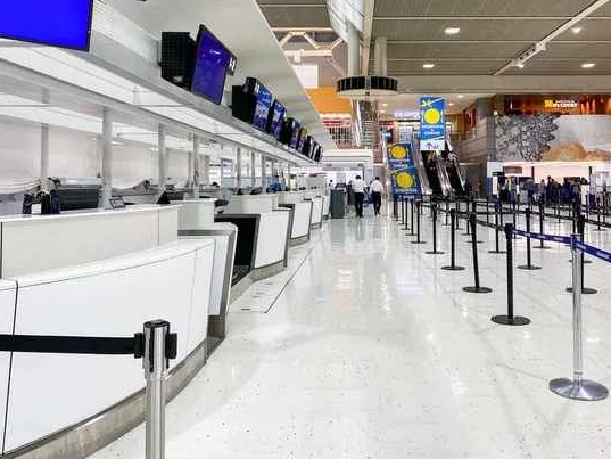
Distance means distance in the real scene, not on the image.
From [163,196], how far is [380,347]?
10.2ft

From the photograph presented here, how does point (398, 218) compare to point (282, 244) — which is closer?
point (282, 244)

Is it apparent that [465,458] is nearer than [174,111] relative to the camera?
Yes

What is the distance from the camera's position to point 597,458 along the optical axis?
7.22 feet

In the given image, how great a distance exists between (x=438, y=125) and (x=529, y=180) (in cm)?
1439

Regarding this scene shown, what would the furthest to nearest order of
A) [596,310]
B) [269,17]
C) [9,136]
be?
[269,17] > [9,136] > [596,310]

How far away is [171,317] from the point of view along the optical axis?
281 centimetres

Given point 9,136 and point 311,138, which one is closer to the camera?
point 9,136

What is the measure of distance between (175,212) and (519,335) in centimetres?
292

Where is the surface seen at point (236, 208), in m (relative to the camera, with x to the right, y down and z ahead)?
(-0.95, -0.28, 6.76)

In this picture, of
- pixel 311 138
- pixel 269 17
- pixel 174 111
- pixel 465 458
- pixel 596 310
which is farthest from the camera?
pixel 311 138

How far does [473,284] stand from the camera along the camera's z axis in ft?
20.4

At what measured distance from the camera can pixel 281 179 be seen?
20.8 meters

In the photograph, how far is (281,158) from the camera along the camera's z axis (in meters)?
18.7

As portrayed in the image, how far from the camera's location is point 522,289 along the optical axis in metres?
5.82

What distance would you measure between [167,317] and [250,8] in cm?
418

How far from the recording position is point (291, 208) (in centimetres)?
842

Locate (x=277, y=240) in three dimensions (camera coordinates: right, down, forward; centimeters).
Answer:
(-41, 17, 716)

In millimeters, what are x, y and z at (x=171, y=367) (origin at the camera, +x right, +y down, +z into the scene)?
(-783, 803, 2877)

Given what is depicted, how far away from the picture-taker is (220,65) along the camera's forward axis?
6075 mm

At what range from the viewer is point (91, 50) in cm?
449

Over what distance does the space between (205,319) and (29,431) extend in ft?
5.15

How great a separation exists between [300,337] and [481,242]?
24.6 feet
